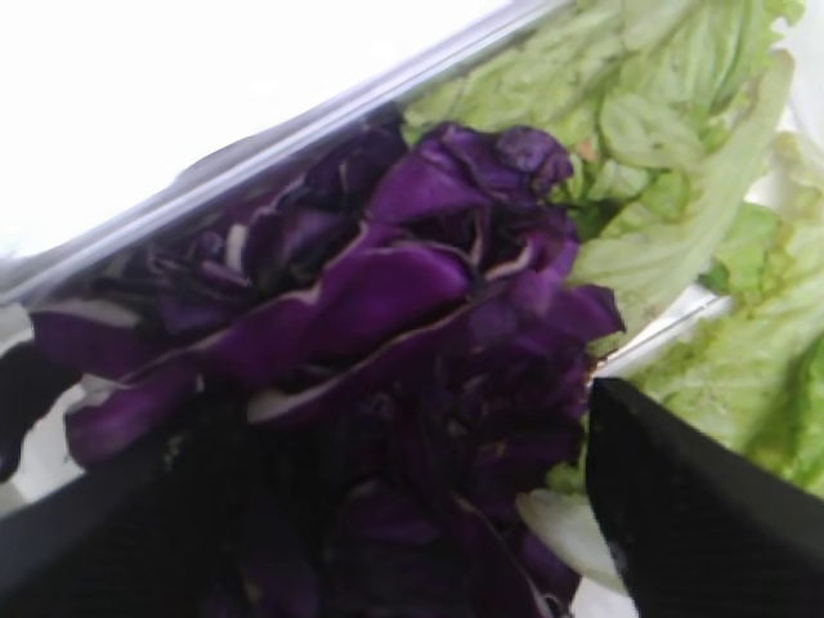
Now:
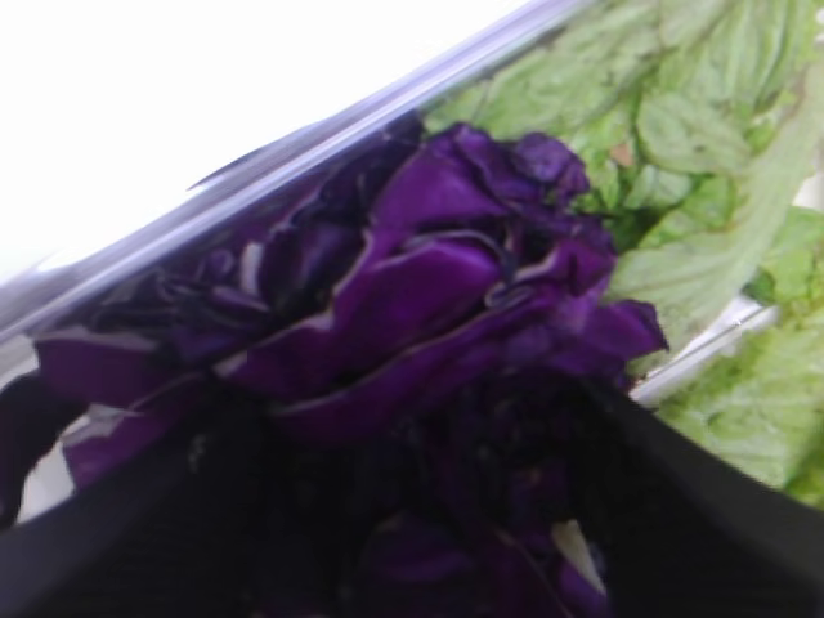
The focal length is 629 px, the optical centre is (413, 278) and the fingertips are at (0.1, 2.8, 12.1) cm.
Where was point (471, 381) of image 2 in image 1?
[443, 358]
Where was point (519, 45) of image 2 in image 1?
[492, 43]
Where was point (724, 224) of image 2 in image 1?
[678, 216]
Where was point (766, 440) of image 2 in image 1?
[716, 420]
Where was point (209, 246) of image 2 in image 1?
[199, 228]
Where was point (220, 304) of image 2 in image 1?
[207, 278]
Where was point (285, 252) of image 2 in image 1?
[267, 235]
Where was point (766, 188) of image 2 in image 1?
[720, 184]
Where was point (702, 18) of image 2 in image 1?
[663, 25]
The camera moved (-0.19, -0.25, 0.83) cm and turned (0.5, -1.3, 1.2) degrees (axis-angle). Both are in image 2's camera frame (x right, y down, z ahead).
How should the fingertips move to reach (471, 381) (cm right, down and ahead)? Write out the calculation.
Same point in image 1: (443, 358)
Lens distortion: small
Corrected for the turn = (443, 358) rotated by (-0.5, 1.3, -1.2) degrees = (459, 363)
Shift in y = 363 - 381 = -18 px
Pixels from centre = 363 - 278 = 85 px
Depth = (focal length * move down - pixels from centre * move ahead) / shift = (629 * (-0.25) - 85 * 0.83) / (-18) = (-157.25 - 70.55) / (-18) = -227.8 / (-18) = 12.7 cm
Right of the camera = (x - centre x) * depth / focal length = (471 - 413) * 12.7 / 629 = 1.2 cm
Down from the camera = (y - centre y) * depth / focal length = (381 - 278) * 12.7 / 629 = 2.1 cm
Offset = (right, down, depth) - fingertips = (1.2, 2.1, 12.7) - (0.1, 2.8, 12.1) = (1.1, -0.7, 0.6) cm
Would the fingertips close on that exact spot? maybe
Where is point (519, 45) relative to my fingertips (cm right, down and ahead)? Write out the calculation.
Same point in image 1: (492, 43)
Lens distortion: small
Corrected for the turn = (492, 43) rotated by (-0.5, 1.3, -1.2) degrees = (501, 47)
Shift in x = 501 - 519 = -18 px
Pixels from centre = 501 - 413 = 88 px
Depth = (focal length * move right - pixels from centre * move ahead) / shift = (629 * (-0.19) - 88 * 0.83) / (-18) = (-119.51 - 73.04) / (-18) = -192.55 / (-18) = 10.7 cm
Right of the camera = (x - centre x) * depth / focal length = (519 - 413) * 10.7 / 629 = 1.8 cm
Down from the camera = (y - centre y) * depth / focal length = (45 - 278) * 10.7 / 629 = -4.0 cm
Offset = (right, down, depth) - fingertips = (1.8, -4.0, 10.7) - (0.1, 2.8, 12.1) = (1.7, -6.8, -1.4) cm
Would the fingertips close on that exact spot? no
